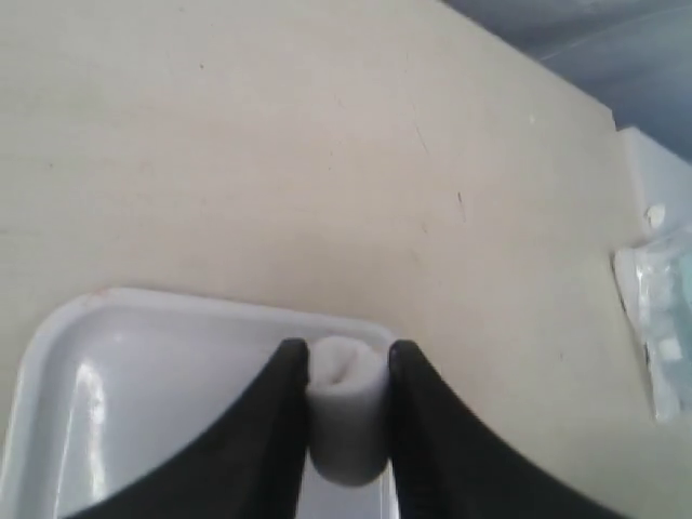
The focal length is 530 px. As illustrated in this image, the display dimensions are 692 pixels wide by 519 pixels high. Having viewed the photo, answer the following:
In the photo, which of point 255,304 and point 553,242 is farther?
point 553,242

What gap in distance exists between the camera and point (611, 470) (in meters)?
0.49

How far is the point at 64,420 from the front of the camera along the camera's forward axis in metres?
0.18

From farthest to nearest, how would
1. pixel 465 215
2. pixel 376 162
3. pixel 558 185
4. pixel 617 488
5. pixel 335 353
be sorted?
pixel 558 185, pixel 617 488, pixel 465 215, pixel 376 162, pixel 335 353

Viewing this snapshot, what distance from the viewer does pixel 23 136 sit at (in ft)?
0.63

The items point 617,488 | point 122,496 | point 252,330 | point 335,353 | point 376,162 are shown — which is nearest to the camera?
point 122,496

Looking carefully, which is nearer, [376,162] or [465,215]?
[376,162]

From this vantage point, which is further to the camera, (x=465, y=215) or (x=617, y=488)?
(x=617, y=488)

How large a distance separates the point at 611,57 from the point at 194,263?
786 mm

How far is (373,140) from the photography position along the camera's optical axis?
13.57 inches

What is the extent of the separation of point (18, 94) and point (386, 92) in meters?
0.23

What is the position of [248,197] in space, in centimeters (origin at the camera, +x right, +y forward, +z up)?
(-4.7, 26.0, 1.9)

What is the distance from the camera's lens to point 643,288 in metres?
0.61

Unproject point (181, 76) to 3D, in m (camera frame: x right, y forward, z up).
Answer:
(-0.076, 0.248, 0.074)

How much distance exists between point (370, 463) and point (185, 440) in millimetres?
127

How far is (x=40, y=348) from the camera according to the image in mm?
175

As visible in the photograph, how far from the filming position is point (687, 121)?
1.05 m

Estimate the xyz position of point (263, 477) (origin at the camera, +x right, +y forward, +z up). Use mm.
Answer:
(-10, 67, -30)

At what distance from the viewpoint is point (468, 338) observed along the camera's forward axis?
1.214 ft

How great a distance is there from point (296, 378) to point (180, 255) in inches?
5.67

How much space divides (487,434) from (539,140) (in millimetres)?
514

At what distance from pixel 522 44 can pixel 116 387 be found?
2.360 ft

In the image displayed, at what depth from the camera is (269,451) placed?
74 mm
